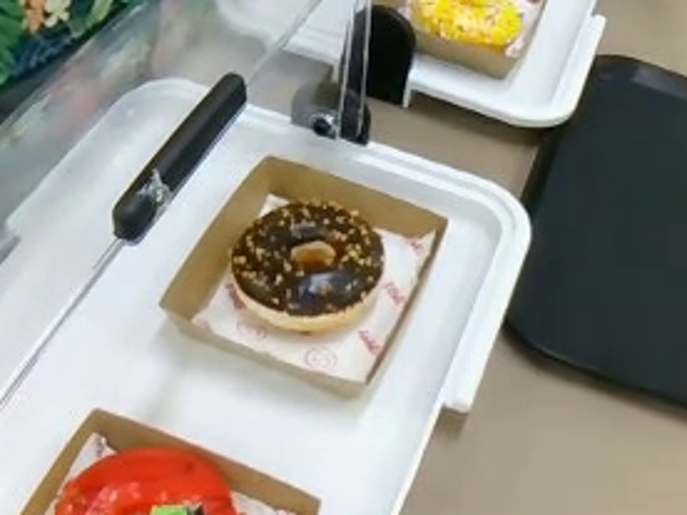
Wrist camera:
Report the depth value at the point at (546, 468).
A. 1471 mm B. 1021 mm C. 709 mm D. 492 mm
D
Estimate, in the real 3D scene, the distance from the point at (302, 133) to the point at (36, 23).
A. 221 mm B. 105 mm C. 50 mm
A
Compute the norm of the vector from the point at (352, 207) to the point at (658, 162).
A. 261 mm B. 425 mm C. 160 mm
A
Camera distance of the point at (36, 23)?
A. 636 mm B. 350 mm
A
